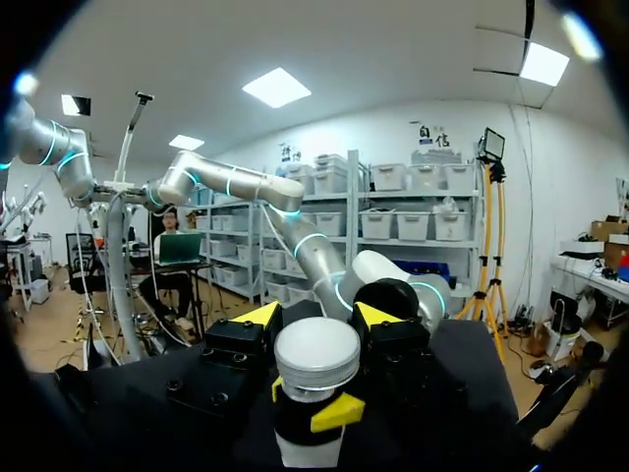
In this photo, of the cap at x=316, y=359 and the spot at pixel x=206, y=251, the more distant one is the spot at pixel x=206, y=251.
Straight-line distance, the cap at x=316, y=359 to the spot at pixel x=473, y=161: one hundred eighty-three centimetres.
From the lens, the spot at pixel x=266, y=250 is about two hundred six centimetres away.
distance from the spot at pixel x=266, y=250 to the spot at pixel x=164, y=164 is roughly four hundred thirty-three centimetres
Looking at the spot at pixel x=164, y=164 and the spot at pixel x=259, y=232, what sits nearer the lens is the spot at pixel x=259, y=232.
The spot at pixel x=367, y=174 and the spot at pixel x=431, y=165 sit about seventy centimetres from each other.
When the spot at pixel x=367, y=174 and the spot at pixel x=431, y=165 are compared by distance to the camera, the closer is the spot at pixel x=431, y=165.
